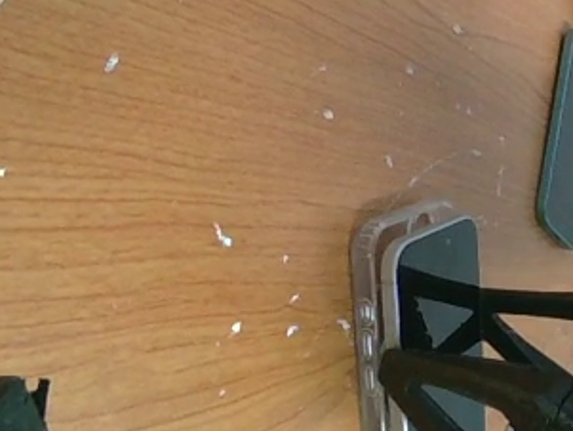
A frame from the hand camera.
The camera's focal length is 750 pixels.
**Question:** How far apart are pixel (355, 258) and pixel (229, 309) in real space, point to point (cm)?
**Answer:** 7.2 cm

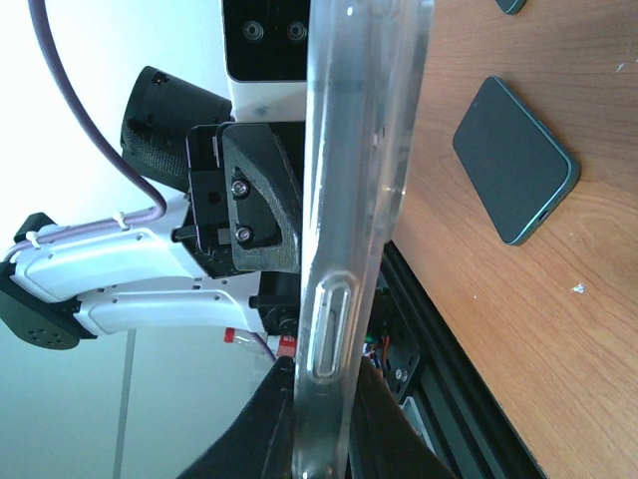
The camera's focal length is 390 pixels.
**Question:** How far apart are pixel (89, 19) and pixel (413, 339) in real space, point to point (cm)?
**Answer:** 61.7 cm

